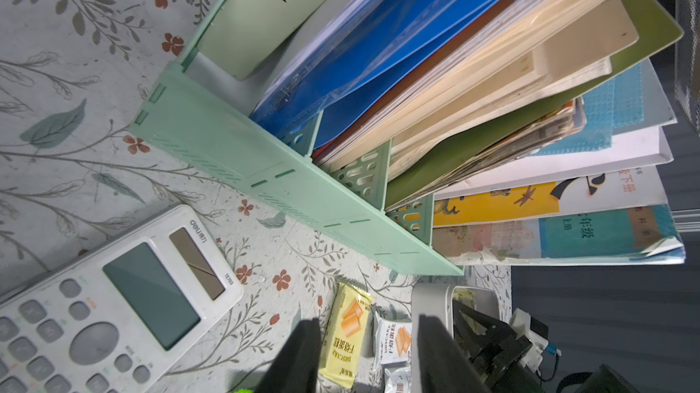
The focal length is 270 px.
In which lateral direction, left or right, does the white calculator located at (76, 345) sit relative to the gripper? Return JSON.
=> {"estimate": "left"}
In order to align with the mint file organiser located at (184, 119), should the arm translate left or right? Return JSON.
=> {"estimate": "left"}
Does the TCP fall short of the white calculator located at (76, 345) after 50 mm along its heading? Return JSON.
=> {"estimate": false}
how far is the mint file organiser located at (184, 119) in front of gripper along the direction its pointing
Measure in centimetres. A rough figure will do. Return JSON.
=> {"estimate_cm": 9}
